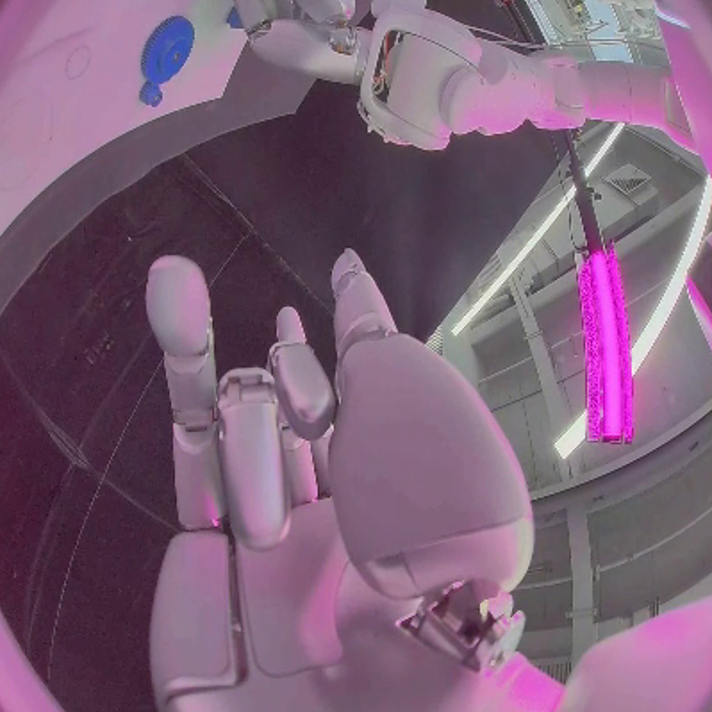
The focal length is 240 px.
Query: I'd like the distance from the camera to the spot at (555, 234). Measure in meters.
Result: 2.402 meters
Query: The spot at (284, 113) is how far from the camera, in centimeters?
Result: 51.3 centimeters
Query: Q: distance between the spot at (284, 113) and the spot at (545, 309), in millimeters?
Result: 3130 millimeters
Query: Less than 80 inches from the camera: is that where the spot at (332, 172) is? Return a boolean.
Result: true
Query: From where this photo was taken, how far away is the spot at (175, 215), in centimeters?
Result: 61.4 centimeters
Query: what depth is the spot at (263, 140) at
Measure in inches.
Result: 27.4 inches
